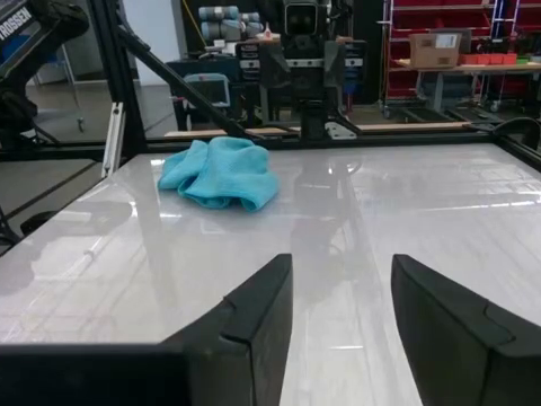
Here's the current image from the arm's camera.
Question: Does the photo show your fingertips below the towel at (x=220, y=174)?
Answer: yes

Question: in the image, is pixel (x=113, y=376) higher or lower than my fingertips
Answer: lower

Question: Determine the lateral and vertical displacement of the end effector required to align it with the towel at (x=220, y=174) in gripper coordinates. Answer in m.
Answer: 0.128 to the left; 0.075 down

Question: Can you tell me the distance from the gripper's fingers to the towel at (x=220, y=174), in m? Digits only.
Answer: 0.391

